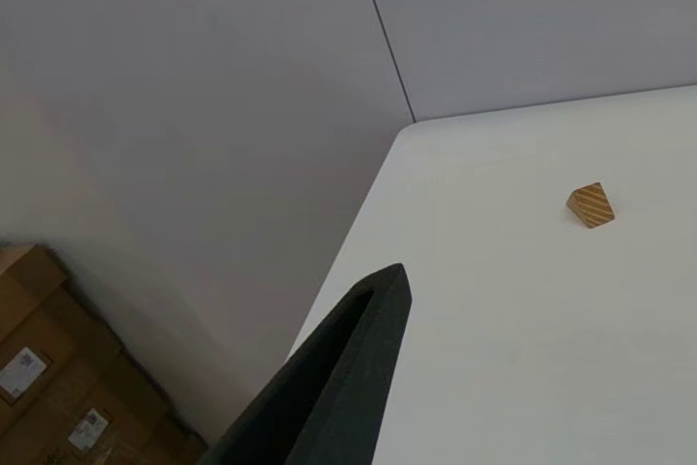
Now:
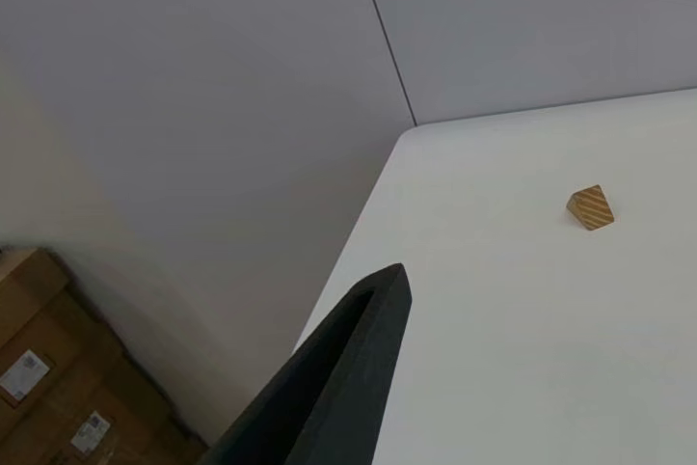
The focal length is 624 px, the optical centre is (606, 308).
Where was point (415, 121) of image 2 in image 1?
[413, 117]
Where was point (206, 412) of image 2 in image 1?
[205, 410]
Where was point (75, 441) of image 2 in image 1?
[73, 438]
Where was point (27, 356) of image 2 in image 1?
[24, 353]
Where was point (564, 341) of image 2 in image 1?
[564, 339]
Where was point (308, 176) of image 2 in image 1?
[307, 172]
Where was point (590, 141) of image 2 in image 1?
[590, 138]
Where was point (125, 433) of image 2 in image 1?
[123, 431]
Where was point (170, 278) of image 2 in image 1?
[167, 275]
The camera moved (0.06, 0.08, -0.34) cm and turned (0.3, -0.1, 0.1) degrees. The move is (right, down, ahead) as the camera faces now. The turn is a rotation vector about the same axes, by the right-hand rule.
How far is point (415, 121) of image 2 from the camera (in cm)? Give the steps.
In image 1: (413, 117)
Lens distortion: small
Without the rotation = (413, 117) rotated by (-0.3, 0.1, -0.1) degrees = (414, 121)
Parallax in x = 414 - 415 = -1 px, too small to triangulate
Depth ~ 71.5 cm
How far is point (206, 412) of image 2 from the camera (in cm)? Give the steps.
In image 1: (205, 410)
Lens distortion: small
Without the rotation = (205, 410) rotated by (-0.3, 0.1, -0.1) degrees = (206, 414)
Parallax in y = 414 - 412 = 2 px, too small to triangulate
Depth ~ 111.2 cm
